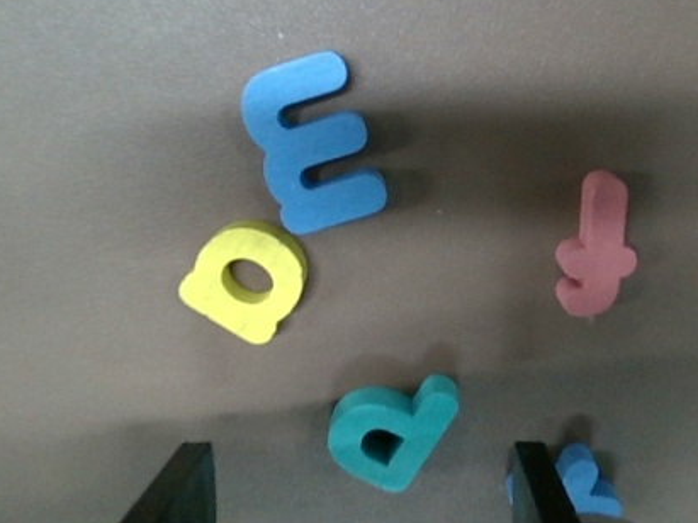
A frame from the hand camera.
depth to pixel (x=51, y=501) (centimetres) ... 18.0
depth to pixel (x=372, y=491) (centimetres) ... 17.7
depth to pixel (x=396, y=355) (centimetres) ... 16.3
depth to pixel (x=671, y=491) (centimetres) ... 17.5
